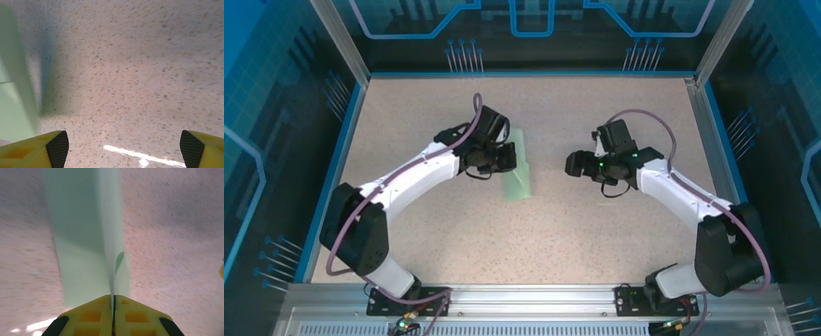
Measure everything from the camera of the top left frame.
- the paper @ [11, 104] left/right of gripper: left
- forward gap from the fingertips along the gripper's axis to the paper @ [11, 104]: 8.1 centimeters
